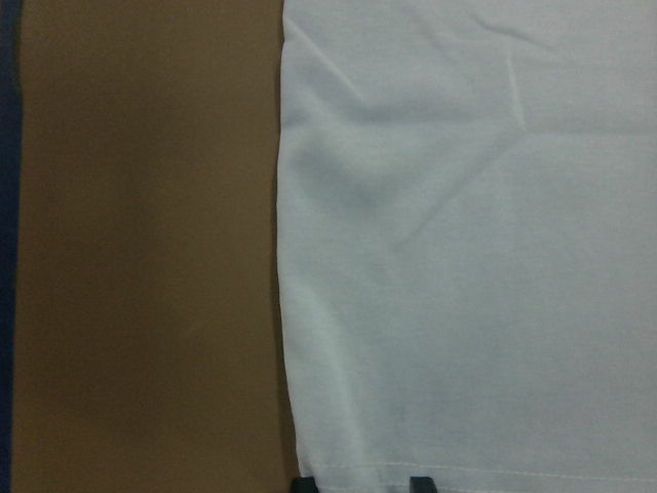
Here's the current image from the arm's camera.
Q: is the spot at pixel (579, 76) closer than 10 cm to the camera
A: No
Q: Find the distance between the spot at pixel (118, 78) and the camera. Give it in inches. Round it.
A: 7
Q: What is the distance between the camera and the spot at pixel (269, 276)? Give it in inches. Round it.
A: 7
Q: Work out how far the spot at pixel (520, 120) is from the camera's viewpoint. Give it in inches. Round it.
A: 7
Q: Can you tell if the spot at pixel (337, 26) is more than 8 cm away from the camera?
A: Yes
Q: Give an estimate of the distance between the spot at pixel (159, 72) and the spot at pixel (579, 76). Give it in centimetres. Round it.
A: 15
